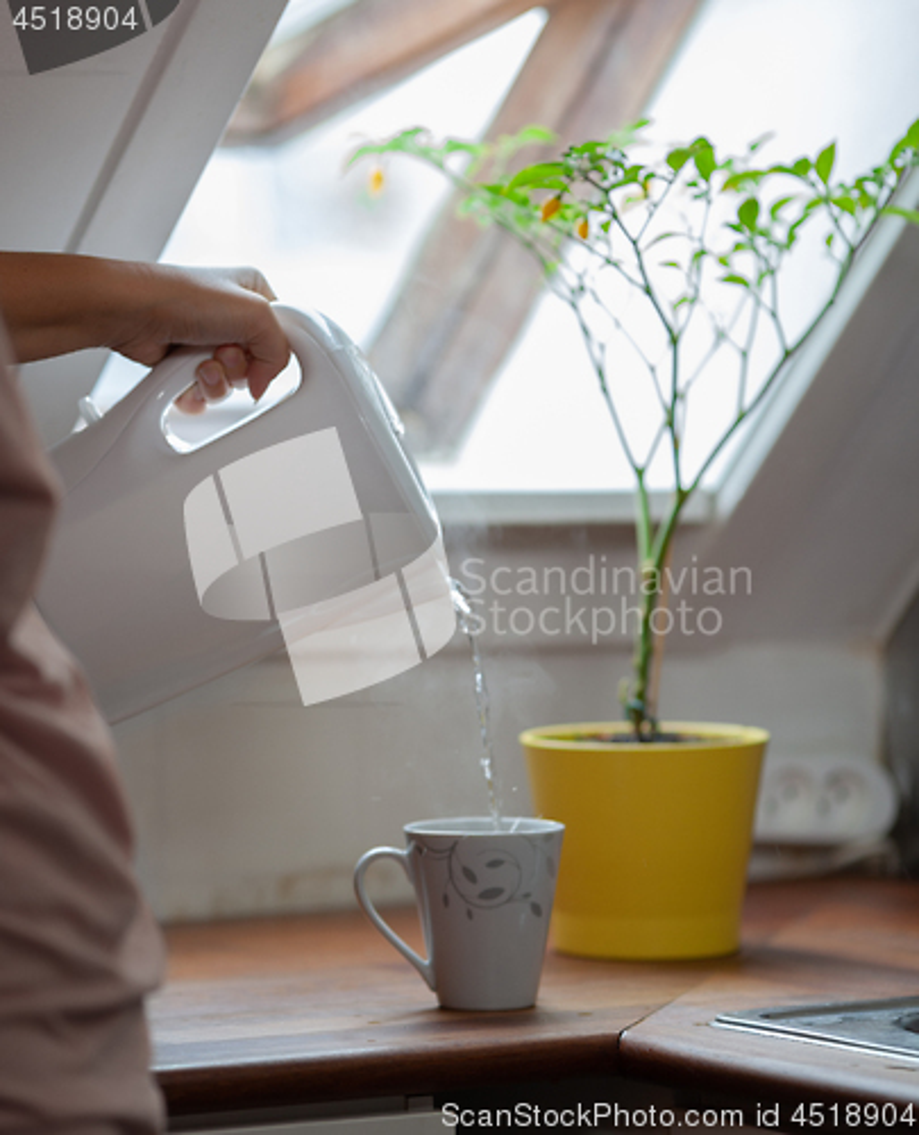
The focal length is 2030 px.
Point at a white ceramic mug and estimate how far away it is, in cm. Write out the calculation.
Pixel: (477, 906)
Edge pixels: (466, 820), (488, 1009)
Size in pixels = √((488 − 466)² + (1009 − 820)²) = 190 px
Real size ≈ 10.5 cm
Distance = focal length × real size / size in pixels = 2030 × 10.5 / 190 = 112.2 cm
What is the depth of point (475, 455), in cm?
158.4
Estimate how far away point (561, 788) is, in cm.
128.3
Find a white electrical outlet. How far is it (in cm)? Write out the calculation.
Pixel: (824, 800)
Edge pixels: (759, 802), (895, 797)
Size in pixels = √((895 − 759)² + (802 − 797)²) = 136 px
Real size ≈ 10.4 cm
Distance = focal length × real size / size in pixels = 2030 × 10.4 / 136 = 155.2 cm
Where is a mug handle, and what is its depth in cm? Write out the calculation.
Pixel: (375, 915)
Edge pixels: (366, 852), (432, 988)
Size in pixels = √((432 − 366)² + (988 − 852)²) = 151 px
Real size ≈ 8.5 cm
Distance = focal length × real size / size in pixels = 2030 × 8.5 / 151 = 114.3 cm
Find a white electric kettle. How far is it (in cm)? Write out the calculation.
Pixel: (248, 539)
Edge pixels: (44, 579), (430, 502)
Size in pixels = √((430 − 44)² + (579 − 502)²) = 394 px
Real size ≈ 20.2 cm
Distance = focal length × real size / size in pixels = 2030 × 20.2 / 394 = 104.1 cm
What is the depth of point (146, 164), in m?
1.213
